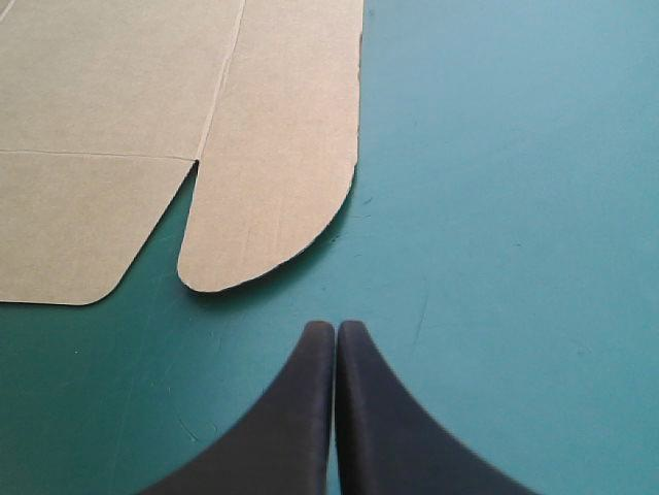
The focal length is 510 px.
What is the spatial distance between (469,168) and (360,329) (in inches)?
7.90

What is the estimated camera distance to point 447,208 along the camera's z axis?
27.6 centimetres

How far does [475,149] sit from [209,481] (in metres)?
0.27

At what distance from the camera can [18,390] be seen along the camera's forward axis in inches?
9.01

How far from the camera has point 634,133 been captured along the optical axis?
0.30 m

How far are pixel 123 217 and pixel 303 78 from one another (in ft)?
0.49

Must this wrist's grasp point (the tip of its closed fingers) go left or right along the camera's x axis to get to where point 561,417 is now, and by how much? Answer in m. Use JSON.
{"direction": "right", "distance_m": 0.097}

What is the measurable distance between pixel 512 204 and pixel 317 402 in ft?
0.73

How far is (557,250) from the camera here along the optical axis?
0.26 metres

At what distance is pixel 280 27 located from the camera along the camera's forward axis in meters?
0.38

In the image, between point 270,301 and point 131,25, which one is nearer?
point 270,301

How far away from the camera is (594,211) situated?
273mm

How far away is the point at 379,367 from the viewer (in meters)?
0.10

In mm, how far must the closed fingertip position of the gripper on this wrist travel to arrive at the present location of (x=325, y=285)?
130

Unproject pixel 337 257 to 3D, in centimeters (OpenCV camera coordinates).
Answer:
(0.5, 1.7, 26.1)

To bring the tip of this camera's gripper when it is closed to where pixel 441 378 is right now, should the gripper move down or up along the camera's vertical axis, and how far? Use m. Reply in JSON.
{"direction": "down", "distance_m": 0.037}

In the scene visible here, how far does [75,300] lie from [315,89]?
0.630 ft

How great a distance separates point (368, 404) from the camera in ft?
0.27

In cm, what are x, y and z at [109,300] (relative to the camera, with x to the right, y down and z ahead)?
(-10.8, 3.8, 25.2)

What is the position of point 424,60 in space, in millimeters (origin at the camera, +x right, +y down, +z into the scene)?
(66, -111, 348)

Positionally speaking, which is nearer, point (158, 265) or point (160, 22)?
point (158, 265)

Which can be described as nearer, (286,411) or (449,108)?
(286,411)

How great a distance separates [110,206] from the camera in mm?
283

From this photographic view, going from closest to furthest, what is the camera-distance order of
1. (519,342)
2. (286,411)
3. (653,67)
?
(286,411), (519,342), (653,67)

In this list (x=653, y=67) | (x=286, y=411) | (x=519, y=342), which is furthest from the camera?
(x=653, y=67)

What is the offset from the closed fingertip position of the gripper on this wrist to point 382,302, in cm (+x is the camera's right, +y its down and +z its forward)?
(2.5, 0.6, 12.4)

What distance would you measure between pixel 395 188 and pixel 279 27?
172 mm
